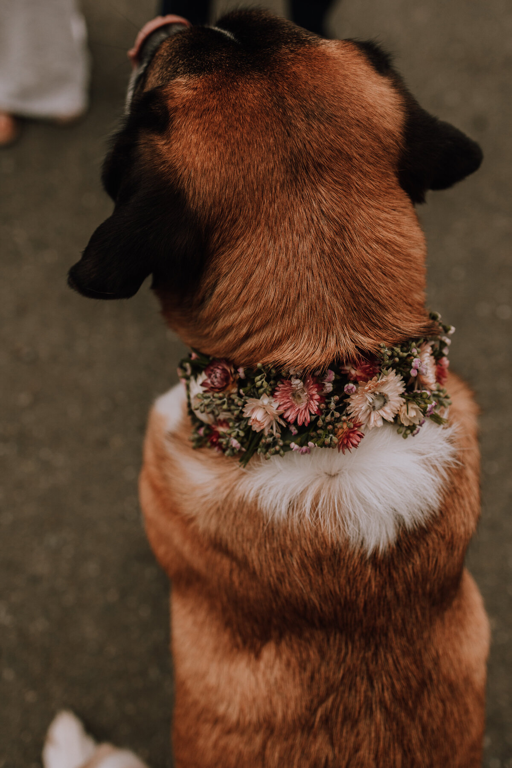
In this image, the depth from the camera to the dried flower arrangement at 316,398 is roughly 44.5 centimetres.
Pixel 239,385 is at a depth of 46.4 centimetres.
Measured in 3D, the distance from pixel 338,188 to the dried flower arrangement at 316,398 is 13.0 centimetres.
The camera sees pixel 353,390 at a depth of 44.4 centimetres.
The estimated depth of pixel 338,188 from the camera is 41.6 centimetres.
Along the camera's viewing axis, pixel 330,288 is 41.7 centimetres out.
